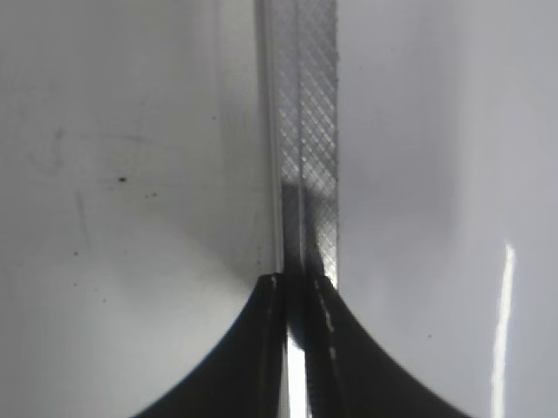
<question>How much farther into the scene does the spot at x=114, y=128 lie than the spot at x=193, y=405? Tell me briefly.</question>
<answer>50 mm, approximately.</answer>
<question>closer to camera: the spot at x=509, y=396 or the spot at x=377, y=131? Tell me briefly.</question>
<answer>Closer: the spot at x=377, y=131</answer>
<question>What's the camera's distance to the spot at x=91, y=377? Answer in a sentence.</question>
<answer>That's 130 mm.</answer>
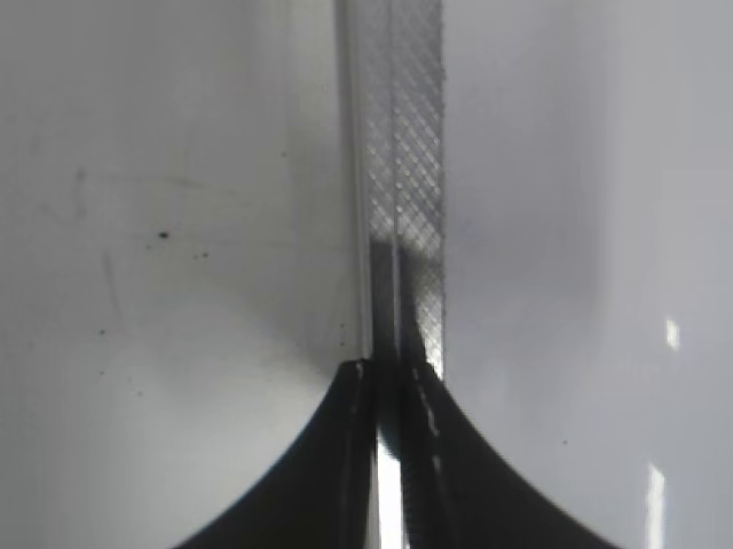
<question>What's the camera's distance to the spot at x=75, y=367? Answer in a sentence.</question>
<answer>That's 121 mm.</answer>
